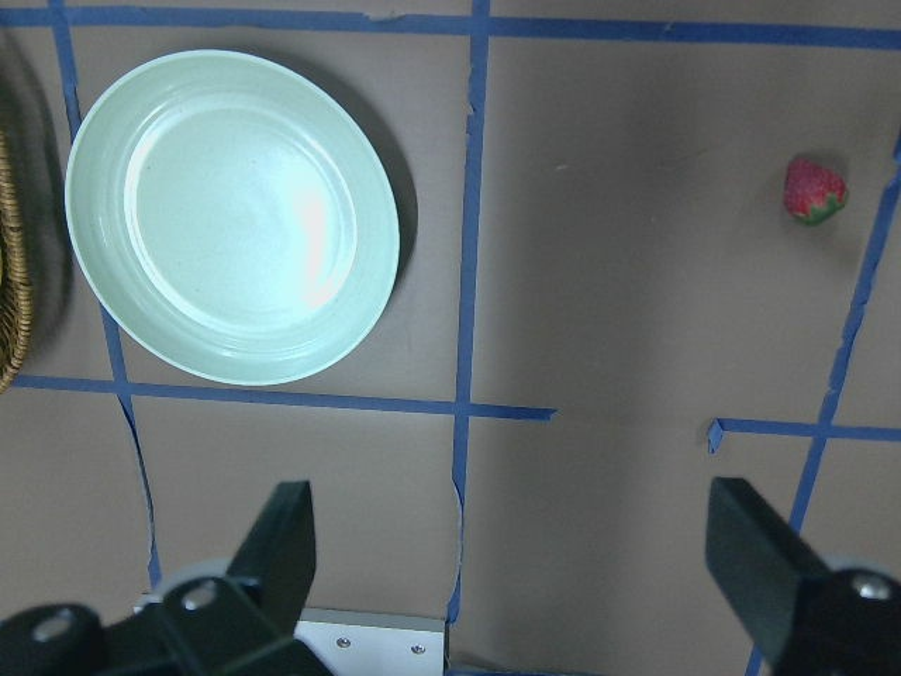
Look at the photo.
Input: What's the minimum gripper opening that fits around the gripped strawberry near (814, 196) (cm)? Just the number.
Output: 3.1
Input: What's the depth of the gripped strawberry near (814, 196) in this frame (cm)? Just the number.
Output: 34.7
